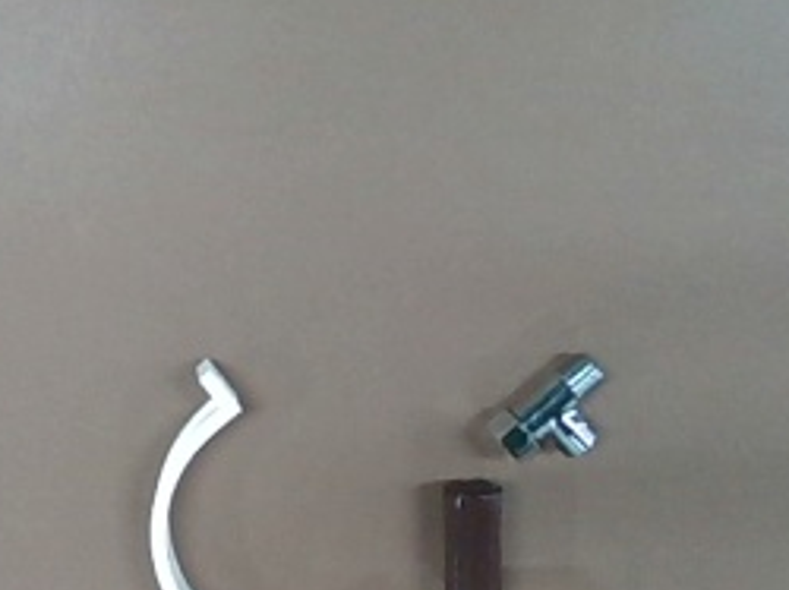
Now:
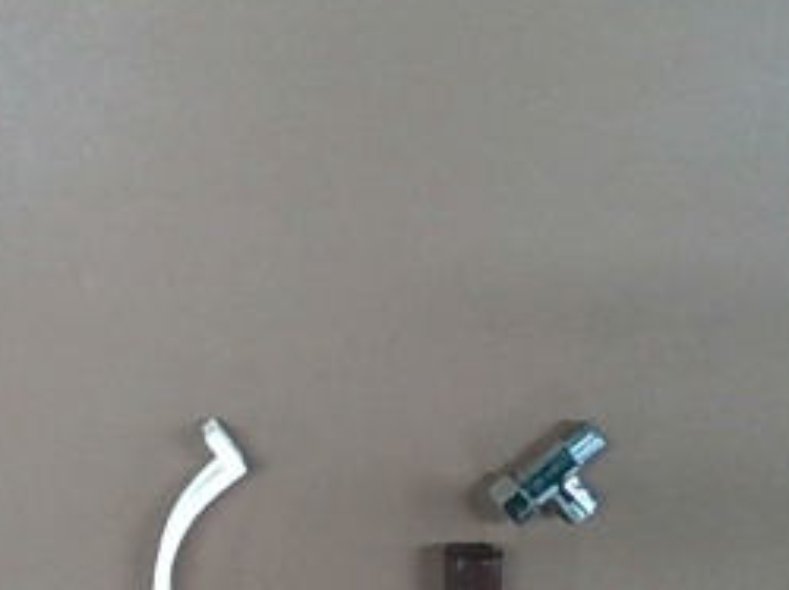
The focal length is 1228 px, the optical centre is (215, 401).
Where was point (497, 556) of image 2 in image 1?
[496, 492]
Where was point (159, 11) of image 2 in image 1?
out of view
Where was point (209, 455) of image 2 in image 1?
[204, 396]
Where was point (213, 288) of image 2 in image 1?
[203, 227]
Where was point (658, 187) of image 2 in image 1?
[652, 113]
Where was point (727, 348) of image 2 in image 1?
[726, 276]
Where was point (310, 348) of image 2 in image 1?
[303, 286]
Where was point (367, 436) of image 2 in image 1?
[363, 374]
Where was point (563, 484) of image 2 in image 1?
[561, 417]
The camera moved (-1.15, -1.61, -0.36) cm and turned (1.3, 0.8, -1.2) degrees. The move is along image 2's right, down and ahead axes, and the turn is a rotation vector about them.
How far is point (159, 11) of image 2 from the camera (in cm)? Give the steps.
In image 1: out of view, so can't triangulate
Depth by eye ≈ 57.4 cm
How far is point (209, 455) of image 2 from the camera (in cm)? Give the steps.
In image 1: (204, 396)
Lens distortion: small
Corrected for the turn = (204, 396) rotated by (-1.3, -0.8, 1.2) degrees = (187, 423)
Disparity in y = 423 - 455 = -32 px
Pixels from centre = 423 - 401 = 22 px
Depth = (focal length × move down - pixels from centre × move ahead) / disparity = (1228 × (-1.61) - 22 × (-0.36)) / (-32) = (-1977.08 - (-7.92)) / (-32) = -1969.16 / (-32) = 61.5 cm
